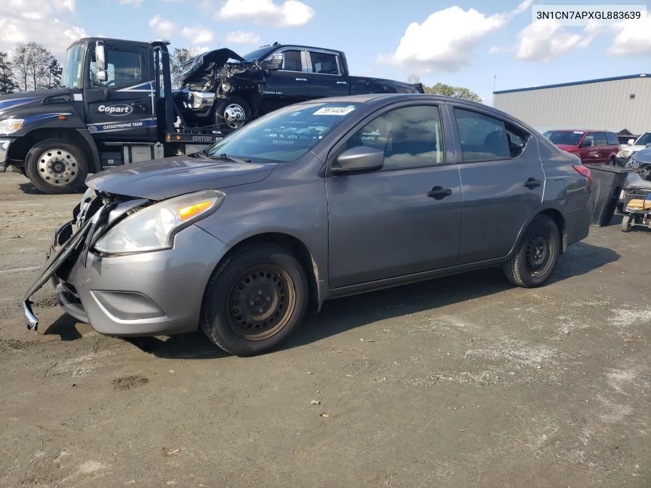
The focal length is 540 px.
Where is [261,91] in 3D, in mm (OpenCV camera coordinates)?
(-1392, -3306, 11789)

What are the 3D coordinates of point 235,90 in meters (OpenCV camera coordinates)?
(-1.89, -3.22, 11.41)

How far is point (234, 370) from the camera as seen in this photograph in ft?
11.2

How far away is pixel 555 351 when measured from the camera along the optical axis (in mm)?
3893

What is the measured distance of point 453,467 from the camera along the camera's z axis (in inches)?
100

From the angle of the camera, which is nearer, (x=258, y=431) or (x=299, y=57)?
(x=258, y=431)

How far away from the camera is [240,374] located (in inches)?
132

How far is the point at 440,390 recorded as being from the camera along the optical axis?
10.7 feet

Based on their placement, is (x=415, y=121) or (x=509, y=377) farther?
(x=415, y=121)

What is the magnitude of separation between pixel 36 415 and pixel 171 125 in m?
9.10

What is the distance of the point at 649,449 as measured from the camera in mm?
2727

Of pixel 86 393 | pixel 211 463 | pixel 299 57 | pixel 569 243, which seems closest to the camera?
pixel 211 463

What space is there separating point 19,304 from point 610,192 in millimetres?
8688

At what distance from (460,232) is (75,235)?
9.57 feet

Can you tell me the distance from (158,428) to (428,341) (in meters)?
2.02

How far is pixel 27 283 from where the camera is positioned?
496 centimetres

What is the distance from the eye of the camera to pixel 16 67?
134 ft

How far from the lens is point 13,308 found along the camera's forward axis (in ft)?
14.1

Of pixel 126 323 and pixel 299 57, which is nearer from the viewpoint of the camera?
pixel 126 323

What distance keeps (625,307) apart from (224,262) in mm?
3726

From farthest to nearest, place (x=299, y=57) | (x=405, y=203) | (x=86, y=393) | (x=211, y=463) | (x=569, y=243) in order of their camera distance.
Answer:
(x=299, y=57), (x=569, y=243), (x=405, y=203), (x=86, y=393), (x=211, y=463)

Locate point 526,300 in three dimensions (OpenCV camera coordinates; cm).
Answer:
(185, 52, 503)

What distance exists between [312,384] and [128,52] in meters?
9.11
